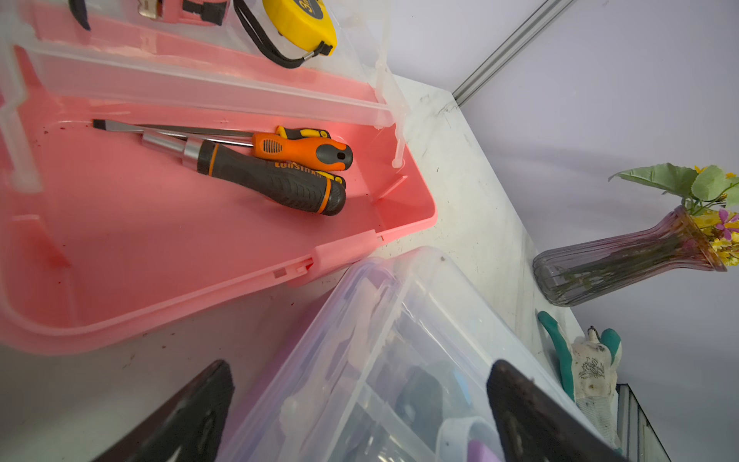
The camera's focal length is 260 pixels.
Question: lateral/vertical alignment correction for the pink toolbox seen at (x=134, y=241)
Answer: It needs 14.2 cm to the left and 0.9 cm up.

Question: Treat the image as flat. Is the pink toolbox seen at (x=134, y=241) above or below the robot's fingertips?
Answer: The pink toolbox seen at (x=134, y=241) appears above the robot's fingertips in the image.

